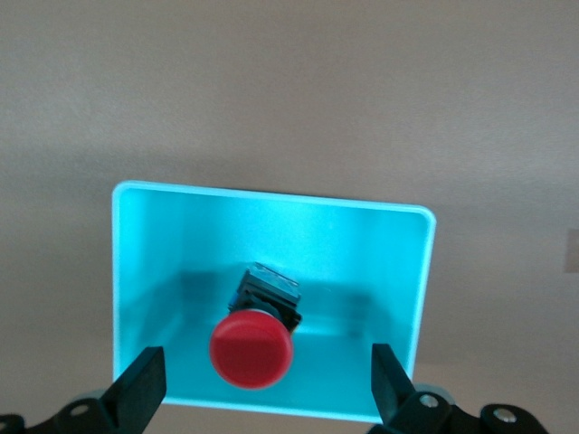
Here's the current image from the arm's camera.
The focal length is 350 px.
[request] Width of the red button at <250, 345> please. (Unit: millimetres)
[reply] 37 millimetres.
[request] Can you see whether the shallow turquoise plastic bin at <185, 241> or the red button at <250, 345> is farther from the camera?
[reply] The shallow turquoise plastic bin.
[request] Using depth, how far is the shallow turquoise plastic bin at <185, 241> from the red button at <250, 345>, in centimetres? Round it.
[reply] 10 centimetres.
